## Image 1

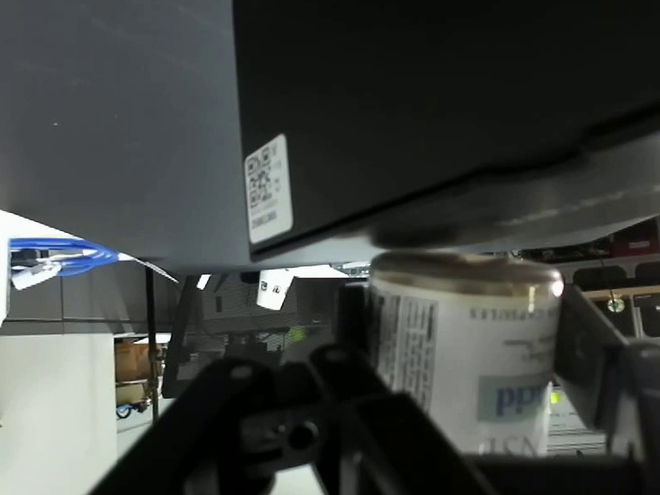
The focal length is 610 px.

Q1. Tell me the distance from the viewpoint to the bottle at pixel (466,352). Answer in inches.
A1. about 5.3 in

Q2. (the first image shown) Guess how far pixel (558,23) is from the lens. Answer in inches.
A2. about 3.3 in

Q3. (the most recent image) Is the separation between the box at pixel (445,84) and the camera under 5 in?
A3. yes

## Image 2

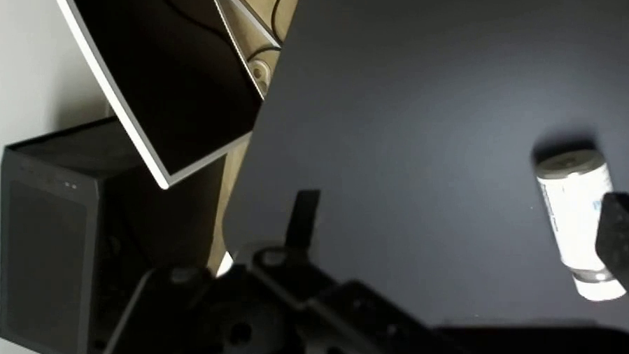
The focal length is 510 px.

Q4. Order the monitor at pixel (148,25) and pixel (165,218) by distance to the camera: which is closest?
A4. the monitor at pixel (148,25)

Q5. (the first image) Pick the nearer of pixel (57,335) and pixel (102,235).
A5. pixel (102,235)

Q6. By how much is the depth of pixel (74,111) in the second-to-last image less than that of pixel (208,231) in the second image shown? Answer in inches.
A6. 44.2 in

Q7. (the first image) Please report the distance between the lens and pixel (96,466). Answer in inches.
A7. about 102.5 in

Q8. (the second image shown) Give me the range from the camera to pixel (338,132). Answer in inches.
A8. about 17.8 in

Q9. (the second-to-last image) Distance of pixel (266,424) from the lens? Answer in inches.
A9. about 4.4 in

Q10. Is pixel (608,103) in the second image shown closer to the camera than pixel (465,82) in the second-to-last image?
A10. no

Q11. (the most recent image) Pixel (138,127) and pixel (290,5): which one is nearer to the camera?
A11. pixel (138,127)

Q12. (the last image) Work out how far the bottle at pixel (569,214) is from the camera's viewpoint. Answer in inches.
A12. about 13.8 in

